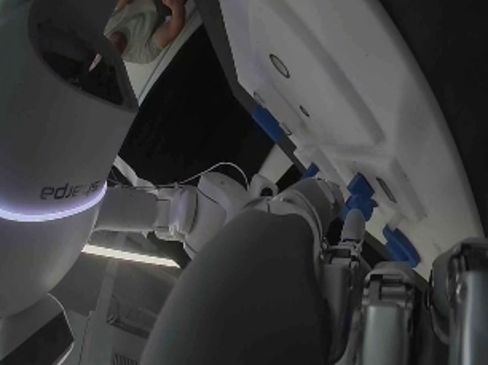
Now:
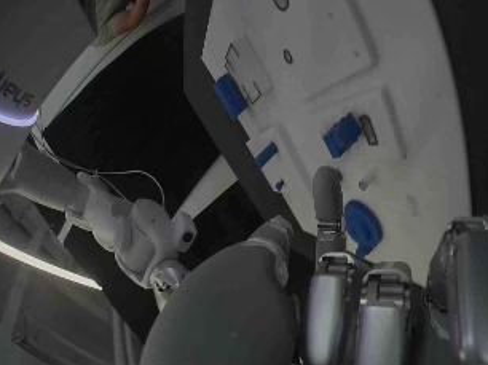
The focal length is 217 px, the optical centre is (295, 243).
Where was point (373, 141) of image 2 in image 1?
[393, 199]
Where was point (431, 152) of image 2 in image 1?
[453, 226]
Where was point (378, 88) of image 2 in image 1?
[389, 158]
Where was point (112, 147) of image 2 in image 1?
[182, 151]
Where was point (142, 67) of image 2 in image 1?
[197, 71]
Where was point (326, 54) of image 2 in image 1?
[330, 117]
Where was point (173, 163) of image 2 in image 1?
[241, 154]
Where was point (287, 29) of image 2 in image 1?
[290, 86]
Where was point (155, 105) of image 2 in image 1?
[216, 104]
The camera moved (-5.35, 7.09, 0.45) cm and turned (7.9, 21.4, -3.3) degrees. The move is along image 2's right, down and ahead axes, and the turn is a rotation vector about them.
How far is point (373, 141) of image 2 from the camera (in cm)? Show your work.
Same point in image 1: (393, 199)
Lens distortion: too large to triangulate
Depth ≈ 17.3 cm
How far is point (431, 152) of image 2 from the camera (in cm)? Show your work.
Same point in image 1: (453, 226)
Lens distortion: too large to triangulate
Depth ≈ 14.3 cm
